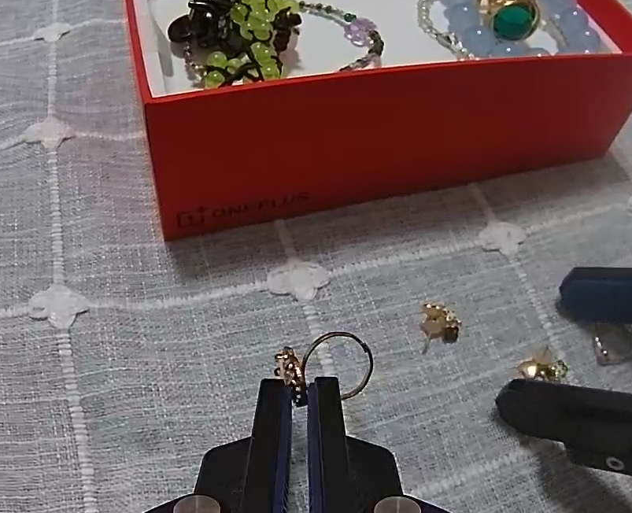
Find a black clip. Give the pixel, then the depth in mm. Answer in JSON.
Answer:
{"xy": [239, 31], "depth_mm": 162}

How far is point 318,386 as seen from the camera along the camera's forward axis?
0.376ft

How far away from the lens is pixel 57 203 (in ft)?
0.576

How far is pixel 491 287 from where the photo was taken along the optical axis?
0.586 ft

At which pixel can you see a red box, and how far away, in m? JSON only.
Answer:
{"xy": [383, 137], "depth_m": 0.165}

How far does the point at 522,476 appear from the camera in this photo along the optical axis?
0.471 ft

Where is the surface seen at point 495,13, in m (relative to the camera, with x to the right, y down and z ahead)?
(0.064, -0.086, 0.186)

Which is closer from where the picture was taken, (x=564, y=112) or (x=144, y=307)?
(x=144, y=307)

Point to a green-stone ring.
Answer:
(513,19)

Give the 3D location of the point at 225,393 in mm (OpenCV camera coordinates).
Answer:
(-24, 37, 150)

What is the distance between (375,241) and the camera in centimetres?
18.3

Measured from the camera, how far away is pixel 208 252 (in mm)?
174

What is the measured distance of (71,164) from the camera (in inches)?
7.27

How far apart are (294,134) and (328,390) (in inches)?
2.80

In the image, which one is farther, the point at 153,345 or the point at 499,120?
the point at 499,120

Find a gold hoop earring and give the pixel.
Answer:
(344, 365)

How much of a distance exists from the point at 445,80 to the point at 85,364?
12.6 centimetres

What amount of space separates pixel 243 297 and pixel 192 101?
0.061m

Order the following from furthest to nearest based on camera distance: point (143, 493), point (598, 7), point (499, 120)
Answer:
point (598, 7), point (499, 120), point (143, 493)

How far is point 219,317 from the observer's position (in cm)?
16.3

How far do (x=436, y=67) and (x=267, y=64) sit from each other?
4.6 centimetres
